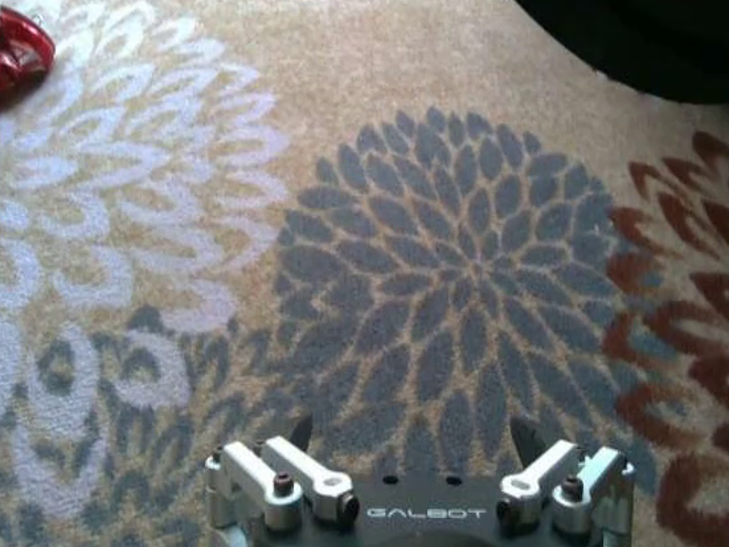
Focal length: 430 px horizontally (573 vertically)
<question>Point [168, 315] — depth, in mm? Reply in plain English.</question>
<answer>Point [168, 315] is at a depth of 354 mm.</answer>
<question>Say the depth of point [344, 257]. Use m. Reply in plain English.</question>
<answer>Point [344, 257] is at a depth of 0.39 m.</answer>
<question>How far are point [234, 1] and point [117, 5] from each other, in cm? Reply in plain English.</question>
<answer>Measured in 3D, the distance from point [234, 1] to point [117, 5] is 15 cm.</answer>
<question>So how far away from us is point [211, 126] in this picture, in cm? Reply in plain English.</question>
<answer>Looking through the camera, point [211, 126] is about 48 cm away.</answer>
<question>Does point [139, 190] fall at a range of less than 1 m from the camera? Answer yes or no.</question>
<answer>Yes.</answer>
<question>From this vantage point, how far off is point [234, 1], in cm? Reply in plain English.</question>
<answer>In camera coordinates, point [234, 1] has a depth of 62 cm.</answer>
